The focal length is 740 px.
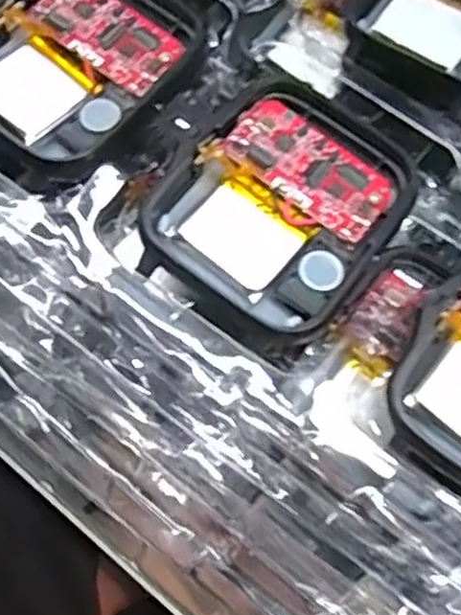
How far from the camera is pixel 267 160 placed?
5.13 inches

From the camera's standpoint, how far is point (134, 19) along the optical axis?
0.14m

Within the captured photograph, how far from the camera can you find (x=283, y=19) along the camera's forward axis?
149 mm

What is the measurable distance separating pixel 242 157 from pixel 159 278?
2.6cm

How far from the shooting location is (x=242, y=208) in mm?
131

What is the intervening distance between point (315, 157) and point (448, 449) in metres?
0.06

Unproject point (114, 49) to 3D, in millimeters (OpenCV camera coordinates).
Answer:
(-22, -49, 139)

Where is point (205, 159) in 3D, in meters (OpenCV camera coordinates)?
(-0.004, -0.026, 0.130)

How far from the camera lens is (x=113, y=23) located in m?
0.14

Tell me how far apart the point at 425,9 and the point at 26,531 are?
38.5cm

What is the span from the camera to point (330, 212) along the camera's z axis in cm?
12.9

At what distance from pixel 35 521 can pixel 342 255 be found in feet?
1.20

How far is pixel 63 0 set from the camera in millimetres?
142

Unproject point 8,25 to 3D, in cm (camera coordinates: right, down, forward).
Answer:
(-4.3, -5.4, 14.0)

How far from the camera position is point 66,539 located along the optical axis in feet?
1.48

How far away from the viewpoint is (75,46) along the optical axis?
0.453ft
